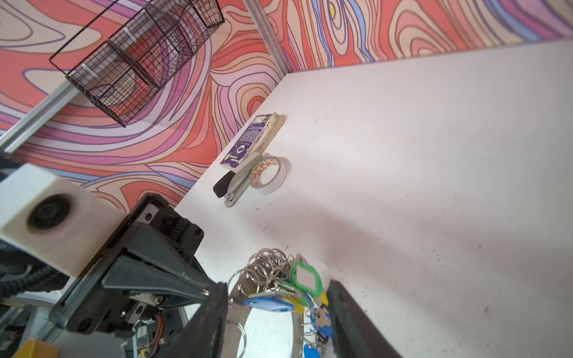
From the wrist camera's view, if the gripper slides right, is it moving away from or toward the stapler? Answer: away from
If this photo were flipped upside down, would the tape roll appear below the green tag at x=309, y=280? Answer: yes
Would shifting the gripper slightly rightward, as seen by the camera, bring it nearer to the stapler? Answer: no
